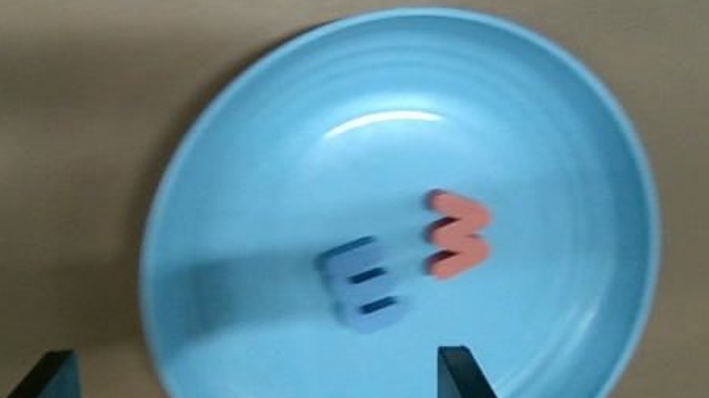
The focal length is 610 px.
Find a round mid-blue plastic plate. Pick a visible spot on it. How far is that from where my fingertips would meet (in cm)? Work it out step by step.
Where the fingertips would meet: at (259, 356), depth ≈ 16.4 cm
Round mid-blue plastic plate: at (381, 108), depth ≈ 23.3 cm
Forward = object depth - fingertip depth = 23.3 - 16.4 = 6.9 cm
Right of the fingertips ≈ 4.2 cm
Down from the fingertips ≈ -7.0 cm
Straight-line distance = √(forward² + right² + down²) = √(6.9² + 4.2² + (-7.0)²) = 10.7 cm
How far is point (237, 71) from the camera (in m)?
0.228
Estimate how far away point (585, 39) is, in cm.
24.6
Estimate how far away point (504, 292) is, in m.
0.252
